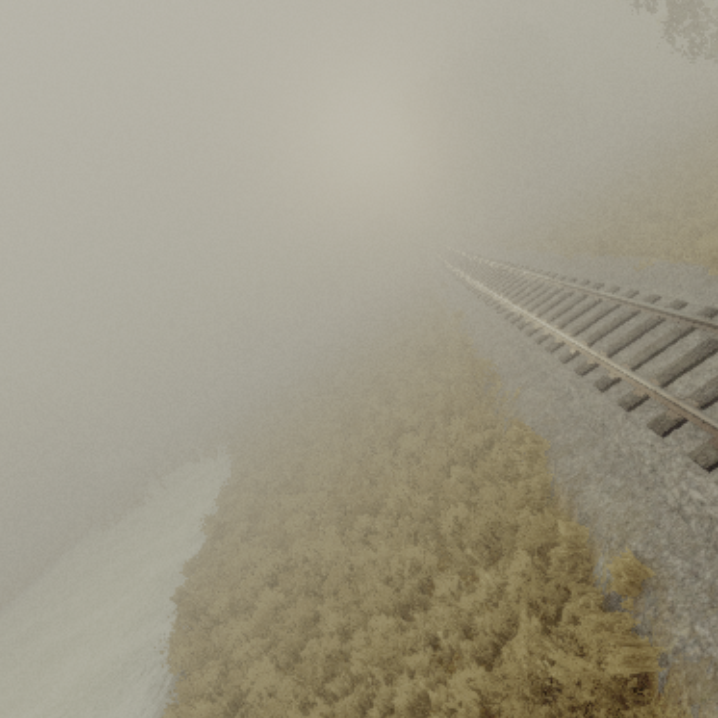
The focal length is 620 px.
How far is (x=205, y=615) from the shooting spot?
1482 cm

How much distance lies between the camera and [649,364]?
1020cm

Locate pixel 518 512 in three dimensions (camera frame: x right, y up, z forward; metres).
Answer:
(2.50, -2.29, 9.66)

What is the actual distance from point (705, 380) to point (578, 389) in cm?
292

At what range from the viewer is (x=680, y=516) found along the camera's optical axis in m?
6.88

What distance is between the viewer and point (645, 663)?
5.80 m

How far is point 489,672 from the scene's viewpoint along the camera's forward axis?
290 inches

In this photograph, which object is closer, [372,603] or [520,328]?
[372,603]

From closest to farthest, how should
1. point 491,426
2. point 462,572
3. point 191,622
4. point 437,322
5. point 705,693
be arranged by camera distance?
point 705,693, point 462,572, point 491,426, point 191,622, point 437,322

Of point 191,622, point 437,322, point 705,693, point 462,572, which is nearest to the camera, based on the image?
point 705,693

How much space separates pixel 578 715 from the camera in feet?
19.3

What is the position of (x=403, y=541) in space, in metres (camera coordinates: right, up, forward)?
(0.86, -3.12, 11.37)

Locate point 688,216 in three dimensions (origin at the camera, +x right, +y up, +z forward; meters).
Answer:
(10.54, 4.56, 18.26)

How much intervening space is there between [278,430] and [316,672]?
73.4 feet

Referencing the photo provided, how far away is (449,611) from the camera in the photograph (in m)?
8.80

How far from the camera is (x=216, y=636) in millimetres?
13825

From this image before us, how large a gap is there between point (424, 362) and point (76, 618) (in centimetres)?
1789

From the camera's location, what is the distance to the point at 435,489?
12.7m

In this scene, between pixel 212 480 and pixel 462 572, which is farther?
pixel 212 480

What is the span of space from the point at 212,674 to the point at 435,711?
5.75m

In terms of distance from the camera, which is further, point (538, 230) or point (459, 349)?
point (538, 230)

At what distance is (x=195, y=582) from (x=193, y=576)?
954 millimetres
